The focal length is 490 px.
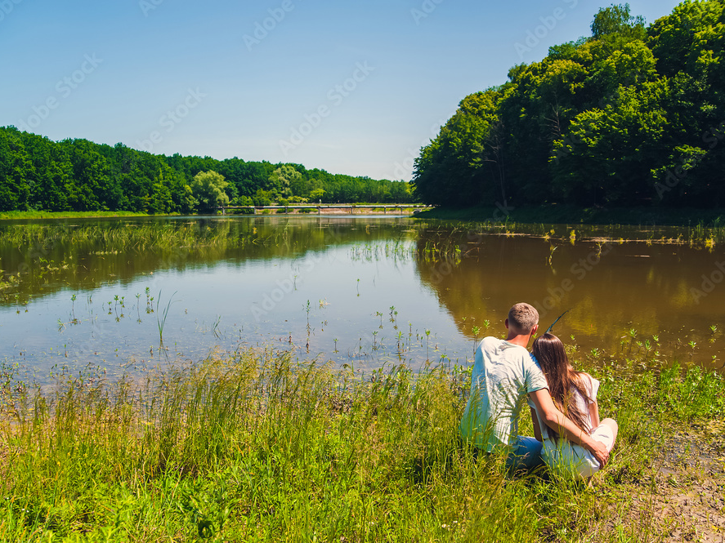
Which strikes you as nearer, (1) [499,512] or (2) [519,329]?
(1) [499,512]

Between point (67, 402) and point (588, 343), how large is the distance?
22.8 ft

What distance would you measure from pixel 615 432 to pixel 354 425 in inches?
80.1

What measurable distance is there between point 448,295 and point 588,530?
885cm

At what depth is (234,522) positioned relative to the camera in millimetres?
2881

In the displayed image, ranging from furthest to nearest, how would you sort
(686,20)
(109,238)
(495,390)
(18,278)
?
1. (686,20)
2. (109,238)
3. (18,278)
4. (495,390)

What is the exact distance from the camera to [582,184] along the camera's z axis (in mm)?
40125

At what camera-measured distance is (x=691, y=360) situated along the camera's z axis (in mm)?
6598

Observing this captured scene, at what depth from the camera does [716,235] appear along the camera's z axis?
22948 millimetres

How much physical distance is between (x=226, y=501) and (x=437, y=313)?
290 inches

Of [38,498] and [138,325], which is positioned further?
[138,325]

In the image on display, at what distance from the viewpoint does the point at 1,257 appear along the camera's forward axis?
19.1 metres

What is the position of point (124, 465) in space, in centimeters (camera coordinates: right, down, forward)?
(-169, 138, 355)

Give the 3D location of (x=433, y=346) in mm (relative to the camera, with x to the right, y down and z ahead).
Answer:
(1119, 1178, 7699)

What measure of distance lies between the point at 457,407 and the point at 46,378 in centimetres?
518

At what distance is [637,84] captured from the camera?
36101mm

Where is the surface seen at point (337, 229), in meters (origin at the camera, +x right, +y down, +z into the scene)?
(-2.02, -3.54, 41.12)

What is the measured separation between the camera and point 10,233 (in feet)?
95.8

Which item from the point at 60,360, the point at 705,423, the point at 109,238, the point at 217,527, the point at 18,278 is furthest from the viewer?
the point at 109,238

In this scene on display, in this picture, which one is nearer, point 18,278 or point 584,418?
point 584,418

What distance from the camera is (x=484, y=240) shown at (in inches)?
1009

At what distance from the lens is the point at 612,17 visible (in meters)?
51.8

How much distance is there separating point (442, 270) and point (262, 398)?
36.8 ft
